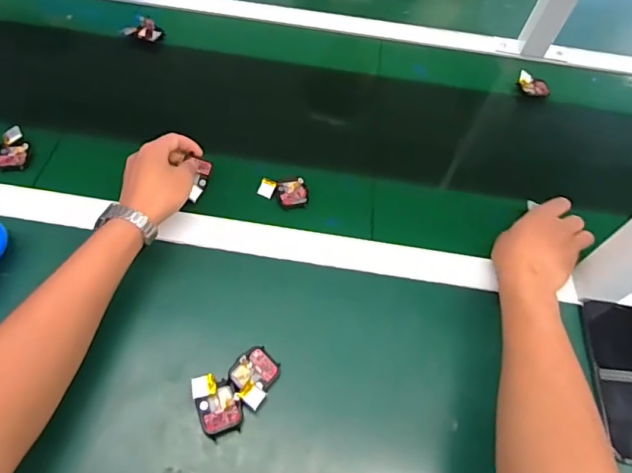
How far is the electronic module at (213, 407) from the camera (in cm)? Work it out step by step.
Opposite edges: (209, 373), (227, 432)
Physical size ≈ 5.7 cm
Apparent size = √((227 - 209)² + (432 - 373)²) = 62 px
Focal length ≈ 470 px
Depth = focal length × physical size / apparent size = 470 × 5.7 / 62 = 43.2 cm
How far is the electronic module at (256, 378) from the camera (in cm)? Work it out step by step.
Opposite edges: (269, 354), (237, 397)
Physical size ≈ 5.1 cm
Apparent size = √((269 - 237)² + (397 - 354)²) = 54 px
Depth = focal length × physical size / apparent size = 470 × 5.1 / 54 = 44.4 cm
